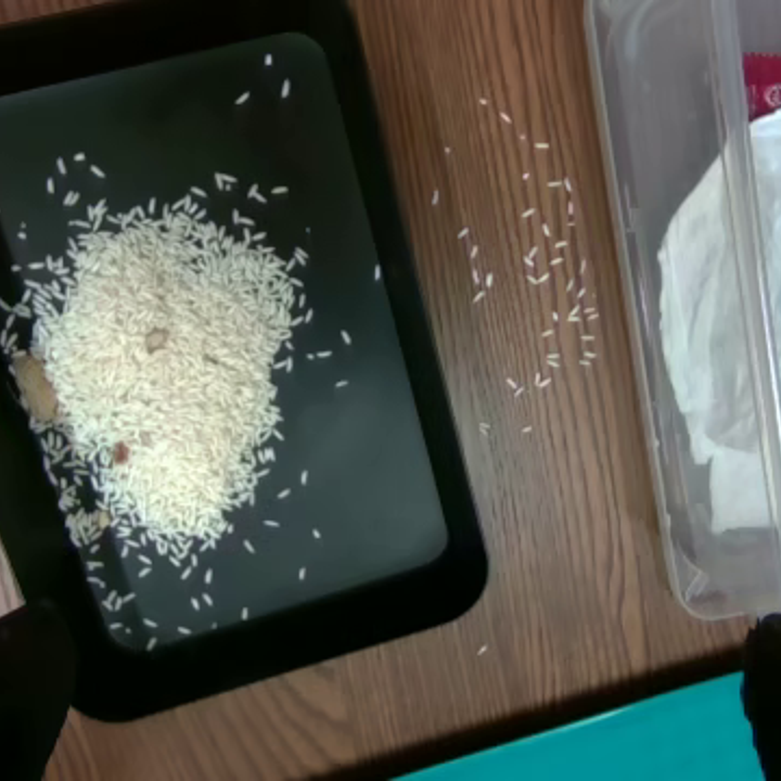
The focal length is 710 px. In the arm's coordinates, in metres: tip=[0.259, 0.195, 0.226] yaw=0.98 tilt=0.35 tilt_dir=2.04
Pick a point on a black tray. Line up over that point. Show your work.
Black tray: pixel (109, 83)
Going straight down, the gripper lands at: (320, 391)
Offset right in the image ≈ -0.085 m
Offset up in the image ≈ 0.130 m
Image right, in the arm's axes = (cos(yaw), sin(yaw)) = (cos(0.98), sin(0.98)) = (0.557, 0.830)
Image up, in the arm's axes = (-sin(yaw), cos(yaw)) = (-0.830, 0.557)
Move = offset right × image right + offset up × image up = -0.085 × (0.557, 0.830) + 0.130 × (-0.830, 0.557) = (-0.155, 0.002) m
New position = tip + move = (0.259, 0.195) + (-0.155, 0.002) = (0.104, 0.197) m
Distance to move = √((-0.155)² + 0.002²) = 0.155 m
Already lined up (within 0.02 m)? 0.155 ≥ 0.02, so no
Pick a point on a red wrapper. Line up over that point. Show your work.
Red wrapper: pixel (779, 79)
Going straight down, the gripper lands at: (320, 391)
Offset right in the image ≈ 0.188 m
Offset up in the image ≈ 0.133 m
Image right, in the arm's axes = (cos(yaw), sin(yaw)) = (cos(0.98), sin(0.98)) = (0.557, 0.830)
Image up, in the arm's axes = (-sin(yaw), cos(yaw)) = (-0.830, 0.557)
Move = offset right × image right + offset up × image up = 0.188 × (0.557, 0.830) + 0.133 × (-0.830, 0.557) = (-0.006, 0.230) m
New position = tip + move = (0.259, 0.195) + (-0.006, 0.230) = (0.253, 0.425) m
Distance to move = √((-0.006)² + 0.230²) = 0.230 m
Already lined up (within 0.02 m)? 0.230 ≥ 0.02, so no
